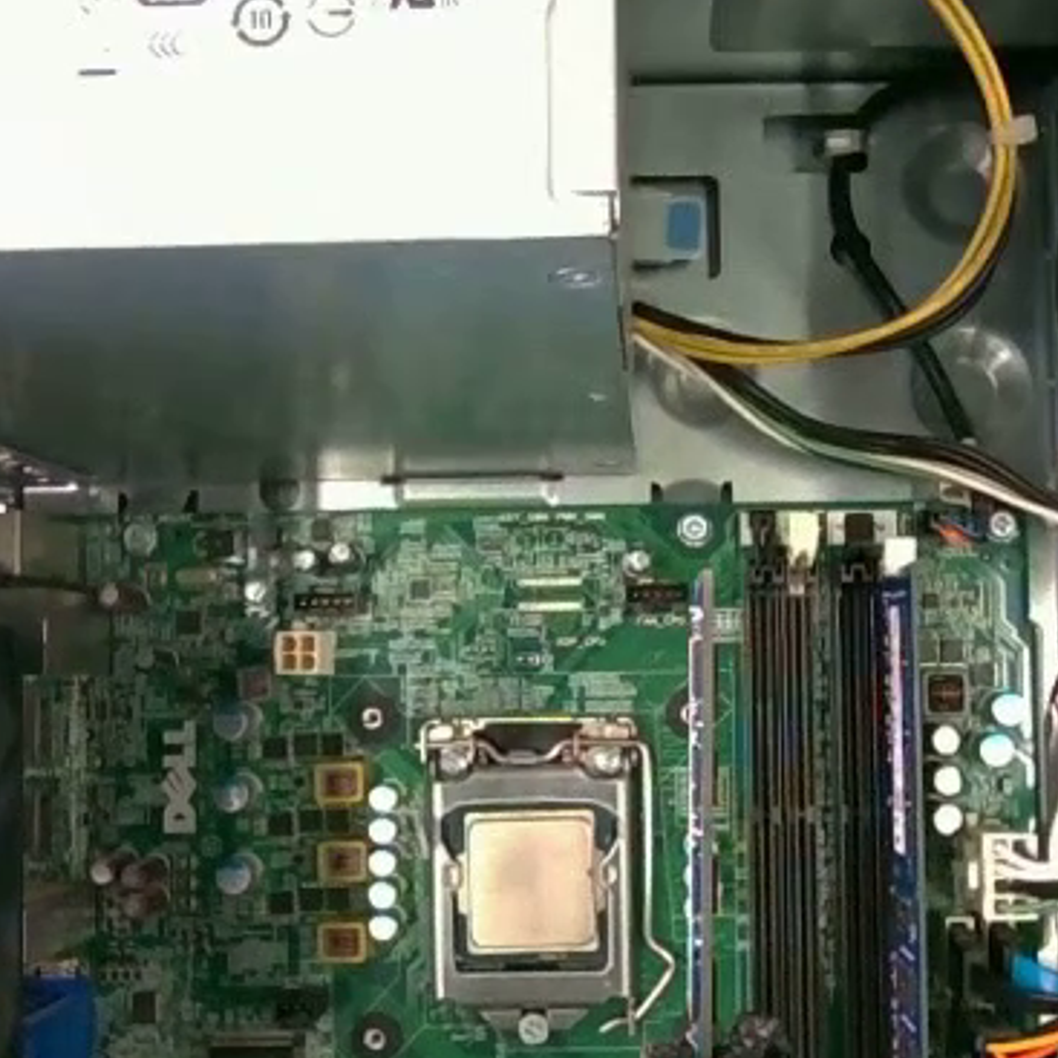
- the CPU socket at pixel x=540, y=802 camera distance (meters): 0.264
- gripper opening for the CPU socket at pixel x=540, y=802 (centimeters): 4.8
